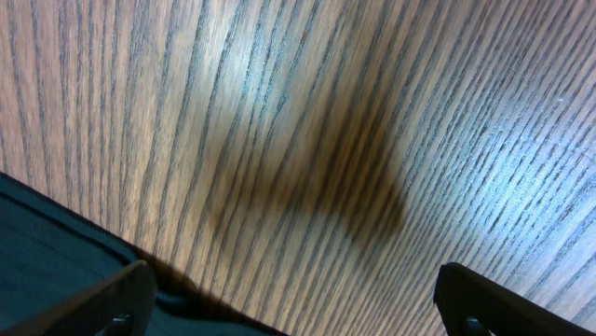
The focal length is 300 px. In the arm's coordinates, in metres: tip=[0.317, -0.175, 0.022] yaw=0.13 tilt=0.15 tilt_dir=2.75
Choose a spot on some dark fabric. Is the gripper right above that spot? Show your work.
Dark fabric: at (60, 255)
Going straight down, the gripper lands at: (304, 227)
Error right in the image: about -0.121 m
Error up in the image: about -0.029 m
Image right, in the arm's axes = (cos(yaw), sin(yaw)) = (cos(0.13), sin(0.13)) = (0.992, 0.130)
Image up, in the arm's axes = (-sin(yaw), cos(yaw)) = (-0.130, 0.992)
Move = error right * image right + error up * image up = -0.121 * (0.992, 0.130) + (-0.029) * (-0.130, 0.992) = (-0.116, -0.044) m
Goal = tip + move = (0.317, -0.175) + (-0.116, -0.044) = (0.201, -0.219) m
Distance to move = sqrt((-0.116)^2 + (-0.044)^2) = 0.124 m
Lined up (within 0.02 m)? 0.124 >= 0.02, so no
